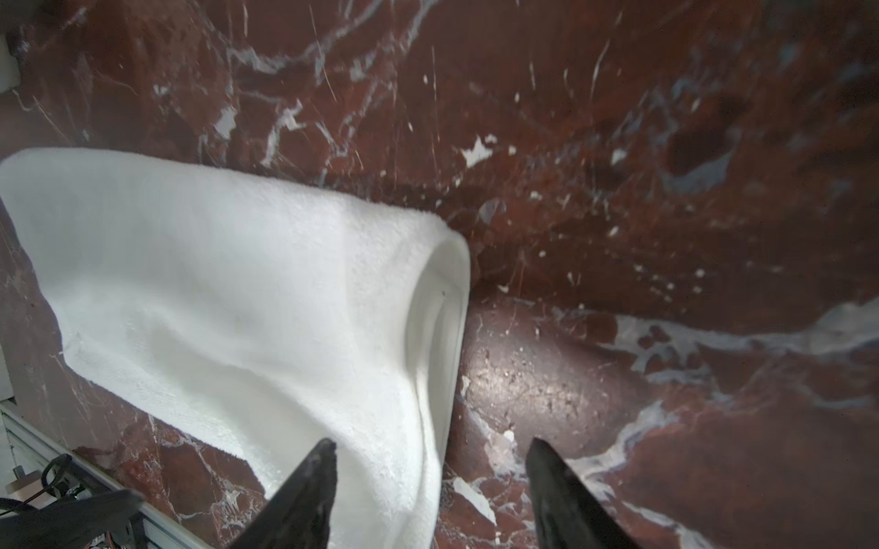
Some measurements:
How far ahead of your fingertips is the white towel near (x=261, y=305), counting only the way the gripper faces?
About 8.9 centimetres.
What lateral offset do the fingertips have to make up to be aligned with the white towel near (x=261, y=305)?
Left by 9.3 centimetres.
